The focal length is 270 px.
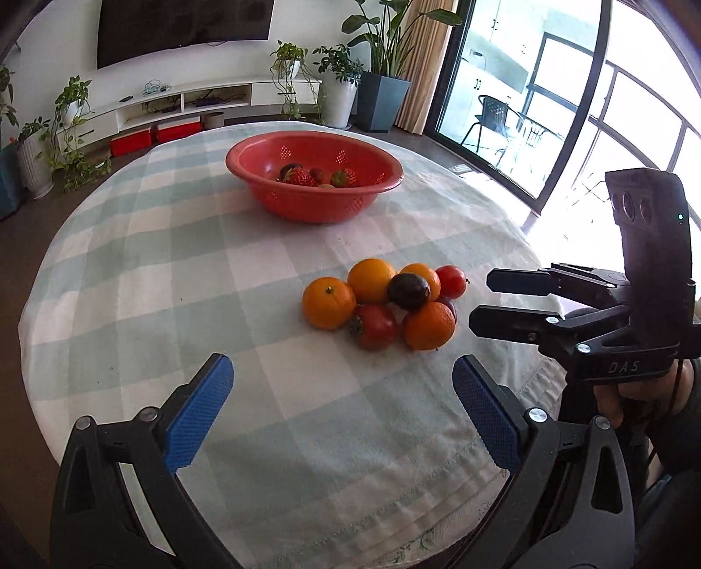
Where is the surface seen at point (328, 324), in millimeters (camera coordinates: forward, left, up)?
(183, 9, -30)

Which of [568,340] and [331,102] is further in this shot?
[331,102]

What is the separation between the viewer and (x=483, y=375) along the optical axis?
88 millimetres

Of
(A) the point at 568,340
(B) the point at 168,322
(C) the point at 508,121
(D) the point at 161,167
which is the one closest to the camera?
(A) the point at 568,340

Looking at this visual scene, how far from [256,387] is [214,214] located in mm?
196

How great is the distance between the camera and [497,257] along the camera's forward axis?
0.302 m

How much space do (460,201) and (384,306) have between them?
0.951 feet

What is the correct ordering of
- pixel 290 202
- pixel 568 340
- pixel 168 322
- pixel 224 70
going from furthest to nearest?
1. pixel 224 70
2. pixel 290 202
3. pixel 168 322
4. pixel 568 340

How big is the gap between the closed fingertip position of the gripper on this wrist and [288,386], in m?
0.055

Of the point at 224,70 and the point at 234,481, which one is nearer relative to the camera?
the point at 234,481

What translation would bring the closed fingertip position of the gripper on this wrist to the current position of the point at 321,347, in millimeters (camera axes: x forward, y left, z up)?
(54, 14, -12)

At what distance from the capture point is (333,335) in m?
0.193

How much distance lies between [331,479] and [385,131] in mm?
2585

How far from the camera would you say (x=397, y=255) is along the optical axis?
267mm

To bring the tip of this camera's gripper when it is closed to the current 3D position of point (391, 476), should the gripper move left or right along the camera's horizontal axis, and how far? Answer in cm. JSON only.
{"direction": "right", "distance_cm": 2.8}

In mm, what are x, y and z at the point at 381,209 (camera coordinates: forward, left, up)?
(316, -48, 85)

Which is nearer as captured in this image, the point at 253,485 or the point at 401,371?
the point at 253,485

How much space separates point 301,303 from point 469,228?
0.255 metres

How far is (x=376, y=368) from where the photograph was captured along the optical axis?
0.179 m

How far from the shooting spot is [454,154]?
2.201 metres

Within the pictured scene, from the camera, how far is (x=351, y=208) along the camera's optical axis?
0.834 ft

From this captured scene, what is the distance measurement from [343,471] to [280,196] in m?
0.218

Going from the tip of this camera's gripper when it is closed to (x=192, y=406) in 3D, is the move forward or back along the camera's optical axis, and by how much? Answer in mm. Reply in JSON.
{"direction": "back", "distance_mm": 59}

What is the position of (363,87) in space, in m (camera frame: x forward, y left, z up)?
(1.868, -0.186, 1.633)

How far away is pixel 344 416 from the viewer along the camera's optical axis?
15.2 centimetres

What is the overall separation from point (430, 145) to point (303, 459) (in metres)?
2.611

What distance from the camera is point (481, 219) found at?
356 mm
